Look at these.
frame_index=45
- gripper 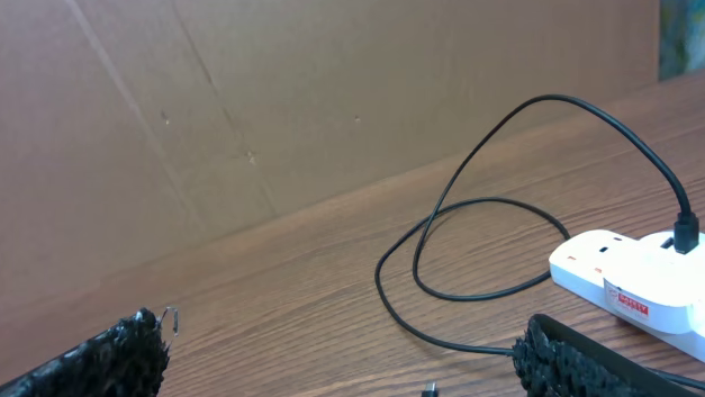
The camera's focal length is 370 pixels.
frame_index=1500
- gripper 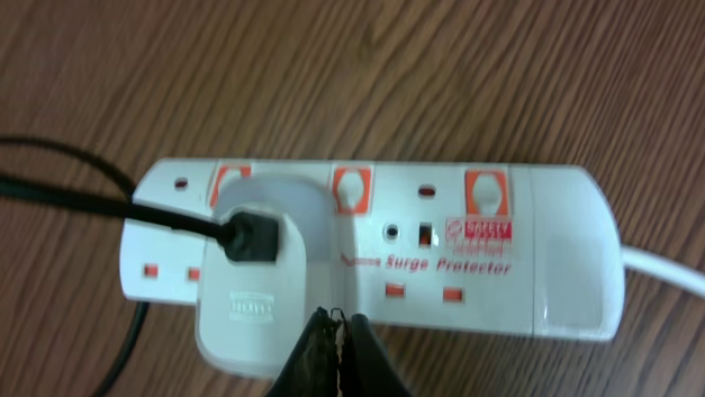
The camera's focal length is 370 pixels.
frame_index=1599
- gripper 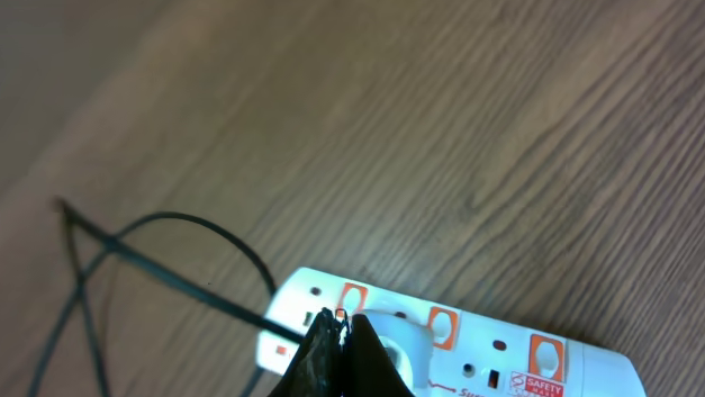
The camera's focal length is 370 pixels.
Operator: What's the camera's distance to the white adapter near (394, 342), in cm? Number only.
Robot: 17.6
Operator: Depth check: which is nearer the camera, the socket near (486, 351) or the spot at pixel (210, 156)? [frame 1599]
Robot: socket near (486, 351)
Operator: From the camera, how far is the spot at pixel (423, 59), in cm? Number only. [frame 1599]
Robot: 28.9
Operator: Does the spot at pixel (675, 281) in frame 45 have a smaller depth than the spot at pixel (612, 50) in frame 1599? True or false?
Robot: true
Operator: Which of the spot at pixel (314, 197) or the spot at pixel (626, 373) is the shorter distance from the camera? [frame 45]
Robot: spot at pixel (626, 373)
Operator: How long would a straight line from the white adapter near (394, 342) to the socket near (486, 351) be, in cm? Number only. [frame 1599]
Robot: 5.6
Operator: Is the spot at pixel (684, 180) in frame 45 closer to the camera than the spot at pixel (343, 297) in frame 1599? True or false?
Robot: false
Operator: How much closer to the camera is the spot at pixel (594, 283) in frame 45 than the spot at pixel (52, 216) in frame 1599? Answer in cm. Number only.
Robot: 6.8
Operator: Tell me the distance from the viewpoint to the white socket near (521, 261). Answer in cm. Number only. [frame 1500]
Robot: 14.0
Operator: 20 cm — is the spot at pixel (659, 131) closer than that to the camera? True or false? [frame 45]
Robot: false
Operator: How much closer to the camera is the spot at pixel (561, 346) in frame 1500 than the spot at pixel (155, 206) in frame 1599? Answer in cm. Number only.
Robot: 15.6
